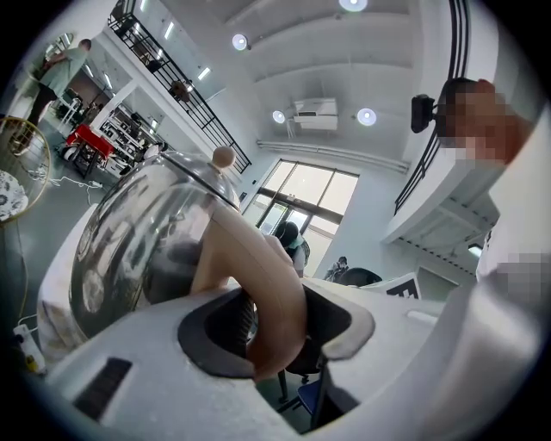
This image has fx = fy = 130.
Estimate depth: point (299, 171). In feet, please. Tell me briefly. The camera sees point (299, 171) at a depth of 15.8 ft.
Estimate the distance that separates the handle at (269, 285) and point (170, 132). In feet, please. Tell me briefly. The estimated distance from point (170, 132) to the handle at (269, 285) is 18.9 ft.
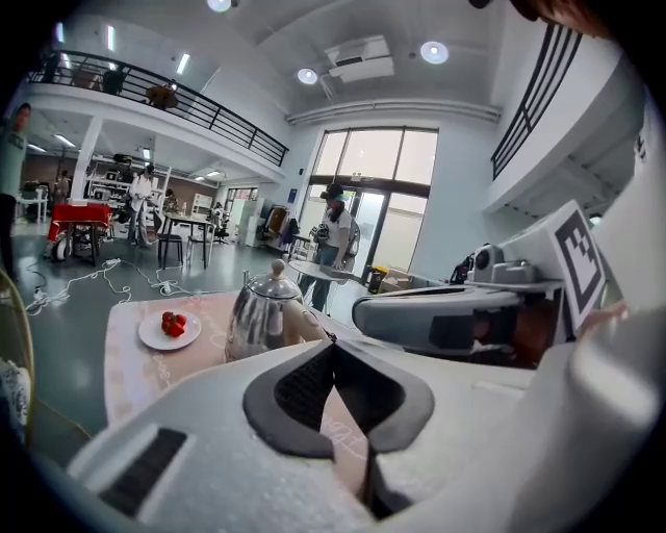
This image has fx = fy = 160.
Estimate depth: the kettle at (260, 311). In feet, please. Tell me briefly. The camera sees the kettle at (260, 311) at a depth of 0.7 ft.
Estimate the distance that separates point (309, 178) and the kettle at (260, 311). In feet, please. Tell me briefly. The estimated distance from the kettle at (260, 311) to point (309, 178) is 15.9 ft.
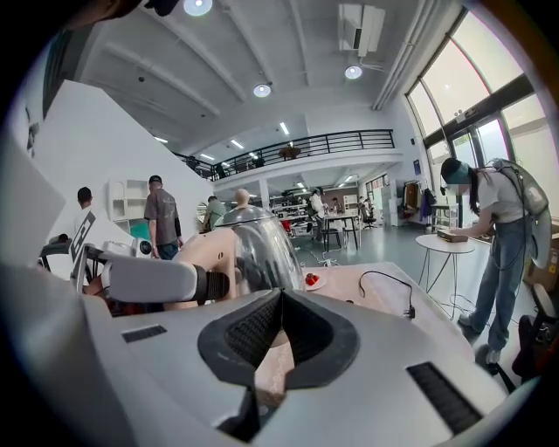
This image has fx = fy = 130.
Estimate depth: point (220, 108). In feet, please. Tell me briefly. The camera sees point (220, 108) at a depth of 11.9 ft.
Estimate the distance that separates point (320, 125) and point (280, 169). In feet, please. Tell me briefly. The estimated distance from point (280, 169) to point (320, 125) is 7.1 ft.
